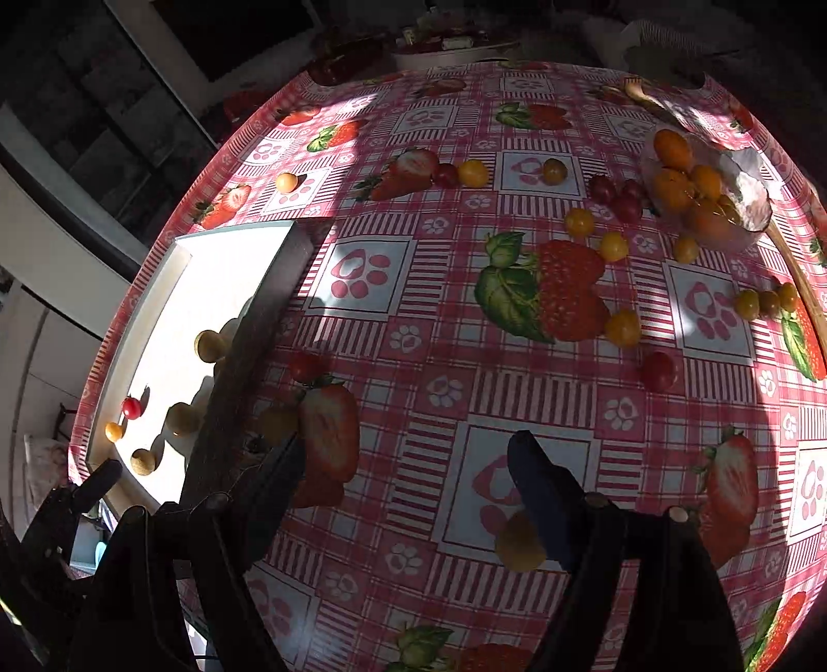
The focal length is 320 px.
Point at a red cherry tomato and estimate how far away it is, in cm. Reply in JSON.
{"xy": [305, 365], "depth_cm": 18.6}
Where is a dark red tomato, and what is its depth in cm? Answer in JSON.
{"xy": [659, 374], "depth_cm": 12.2}
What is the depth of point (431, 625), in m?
0.118
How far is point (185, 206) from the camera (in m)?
0.312
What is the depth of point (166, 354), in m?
0.254
